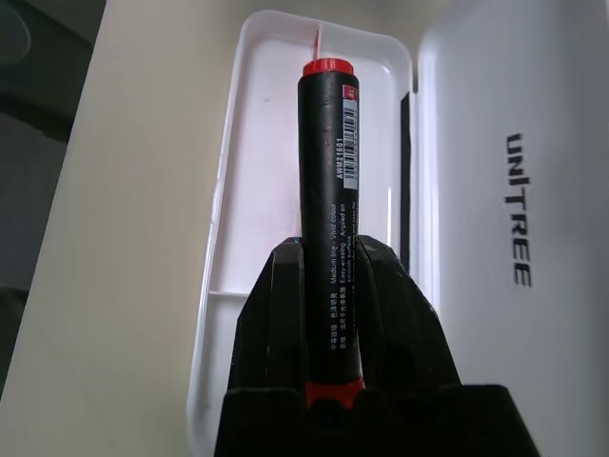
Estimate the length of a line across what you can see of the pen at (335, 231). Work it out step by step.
Real span ≈ 1.6 cm
Opposite edges: (302, 232), (357, 231)
Span in pixels = sqrt((357 - 302)^2 + (232 - 231)^2) = 55 px
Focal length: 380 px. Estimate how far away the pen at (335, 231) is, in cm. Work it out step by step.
Distance = focal length * real span / span in pixels = 380 * 1.6 / 55 = 11.1 cm
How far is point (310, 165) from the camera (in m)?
0.11
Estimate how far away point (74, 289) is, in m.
0.15
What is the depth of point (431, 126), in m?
0.18
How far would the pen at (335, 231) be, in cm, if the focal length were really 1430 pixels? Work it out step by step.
Distance = focal length * real span / span in pixels = 1430 * 1.6 / 55 = 41.6 cm
